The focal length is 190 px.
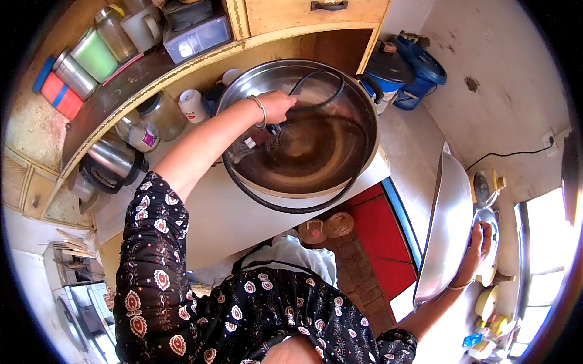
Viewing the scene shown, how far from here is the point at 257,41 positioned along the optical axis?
245mm

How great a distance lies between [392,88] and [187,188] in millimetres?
726

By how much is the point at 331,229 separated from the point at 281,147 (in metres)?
0.805

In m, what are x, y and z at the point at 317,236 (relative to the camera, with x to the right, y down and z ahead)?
(0.148, 0.312, 1.010)

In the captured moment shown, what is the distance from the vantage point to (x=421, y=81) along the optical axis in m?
0.559

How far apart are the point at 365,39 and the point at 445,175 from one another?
35.6cm

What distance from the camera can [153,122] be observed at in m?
0.435

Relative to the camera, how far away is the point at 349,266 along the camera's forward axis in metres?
1.319

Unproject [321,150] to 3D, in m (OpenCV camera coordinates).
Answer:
(0.075, -0.074, 0.449)

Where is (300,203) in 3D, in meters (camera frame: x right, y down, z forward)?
(0.014, 0.034, 0.282)

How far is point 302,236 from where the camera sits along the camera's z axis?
1098 mm

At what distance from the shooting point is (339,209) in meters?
1.268

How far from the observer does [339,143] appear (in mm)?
439

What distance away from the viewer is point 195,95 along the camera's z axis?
479 millimetres

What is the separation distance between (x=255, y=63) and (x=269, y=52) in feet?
0.194

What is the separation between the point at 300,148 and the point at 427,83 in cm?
69.1

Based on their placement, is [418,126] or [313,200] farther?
[418,126]

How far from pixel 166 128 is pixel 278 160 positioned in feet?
1.462

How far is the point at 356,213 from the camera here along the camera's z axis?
124.6cm
